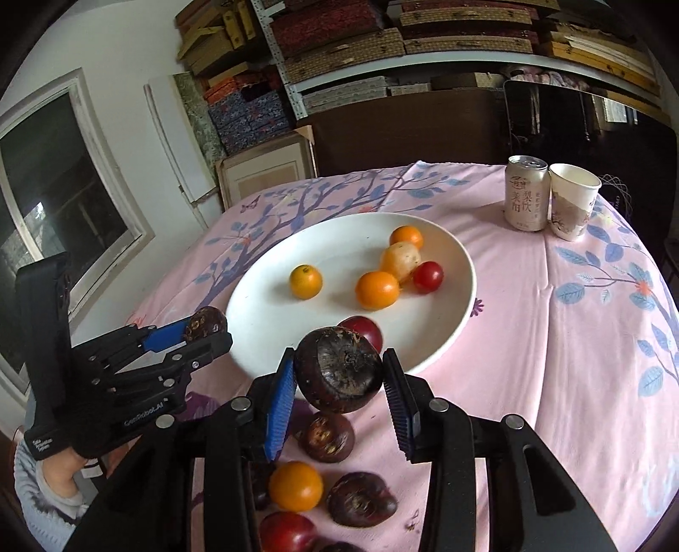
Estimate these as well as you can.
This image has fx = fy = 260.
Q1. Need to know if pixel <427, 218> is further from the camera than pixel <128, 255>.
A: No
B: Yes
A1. A

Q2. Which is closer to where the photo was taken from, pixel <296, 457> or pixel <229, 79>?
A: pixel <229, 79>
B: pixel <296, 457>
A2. B

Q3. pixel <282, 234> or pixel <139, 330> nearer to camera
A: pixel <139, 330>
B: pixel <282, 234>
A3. A

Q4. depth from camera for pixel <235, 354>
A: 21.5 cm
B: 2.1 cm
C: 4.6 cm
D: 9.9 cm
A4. A

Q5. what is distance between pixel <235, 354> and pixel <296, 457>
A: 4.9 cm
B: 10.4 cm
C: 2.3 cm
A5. B

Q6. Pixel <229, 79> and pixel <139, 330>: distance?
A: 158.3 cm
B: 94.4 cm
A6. A

